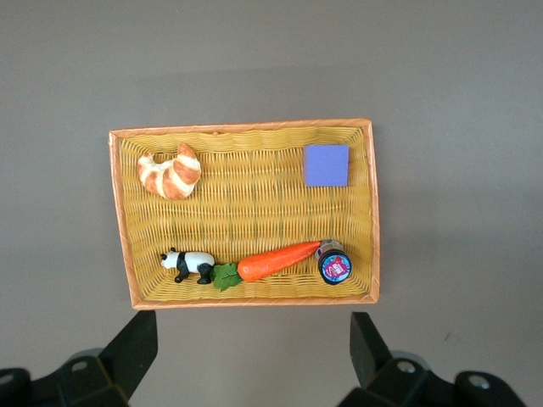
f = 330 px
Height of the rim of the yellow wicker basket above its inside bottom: 63 mm
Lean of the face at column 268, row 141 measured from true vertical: 27°
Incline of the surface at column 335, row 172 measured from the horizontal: 1°
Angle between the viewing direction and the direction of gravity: 7°
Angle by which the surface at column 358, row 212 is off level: 65°
